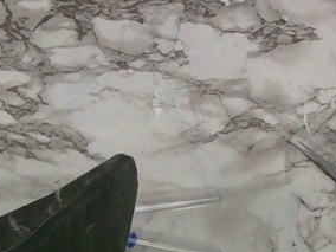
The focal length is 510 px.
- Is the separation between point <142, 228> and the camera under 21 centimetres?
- no
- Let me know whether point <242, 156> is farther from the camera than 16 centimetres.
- yes
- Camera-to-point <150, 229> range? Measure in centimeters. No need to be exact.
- roughly 35 centimetres
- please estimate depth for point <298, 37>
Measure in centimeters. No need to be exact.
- roughly 40 centimetres
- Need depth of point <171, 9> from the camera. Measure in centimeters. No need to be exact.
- roughly 36 centimetres
